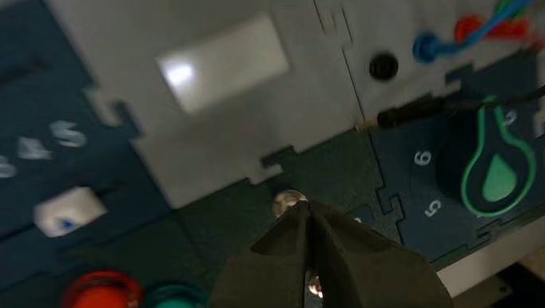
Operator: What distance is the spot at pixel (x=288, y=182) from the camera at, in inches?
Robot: Approx. 6.7 inches.
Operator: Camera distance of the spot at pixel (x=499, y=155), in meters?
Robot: Approx. 0.164 meters.
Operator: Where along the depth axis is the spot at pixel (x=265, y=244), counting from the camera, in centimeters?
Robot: Approx. 9.5 centimeters.
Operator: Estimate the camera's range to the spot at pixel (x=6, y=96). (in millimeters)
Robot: Approx. 135 millimeters.
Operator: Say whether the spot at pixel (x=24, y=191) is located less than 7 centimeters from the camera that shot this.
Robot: No.
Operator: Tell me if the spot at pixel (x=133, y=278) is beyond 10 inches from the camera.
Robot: No.
